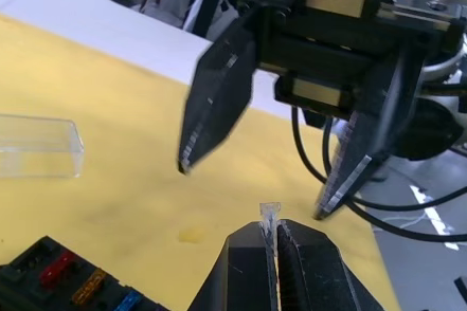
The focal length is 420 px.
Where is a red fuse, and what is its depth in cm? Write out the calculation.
Location: (52, 272)
Opposite edges: (41, 284), (71, 252)
Size in pixels = sqrt((71 - 41)**2 + (284 - 252)**2) = 44 px
Physical size ~ 2.1 cm
Depth = focal length * physical size / size in pixels = 420 * 2.1 / 44 = 20.0 cm
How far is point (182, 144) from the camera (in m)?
0.140
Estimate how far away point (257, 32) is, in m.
0.160
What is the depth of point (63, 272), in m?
0.189
